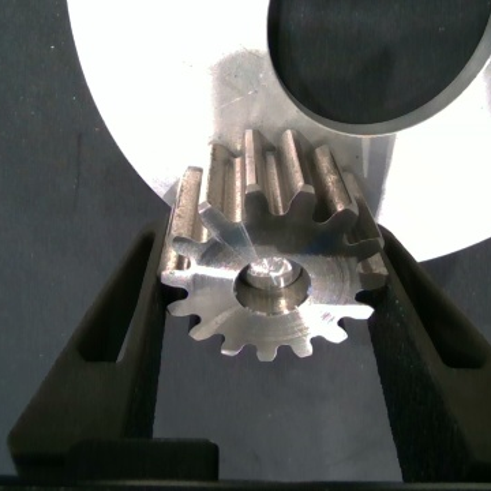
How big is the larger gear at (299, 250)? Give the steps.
Actual size ~ 4.8 cm
Opposite edges: (169, 224), (383, 268)
Size in the image = sqrt((383 - 169)**2 + (268 - 224)**2) = 218 px
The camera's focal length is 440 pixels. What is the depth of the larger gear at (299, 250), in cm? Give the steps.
Distance from the camera = focal length * actual size / size in the image = 440 * 4.8 / 218 = 9.7 cm
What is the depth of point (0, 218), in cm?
14.1
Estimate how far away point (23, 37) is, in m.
0.109
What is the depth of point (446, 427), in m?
0.070
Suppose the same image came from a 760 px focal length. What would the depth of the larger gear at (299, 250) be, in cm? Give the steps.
Distance from the camera = focal length * actual size / size in the image = 760 * 4.8 / 218 = 16.7 cm
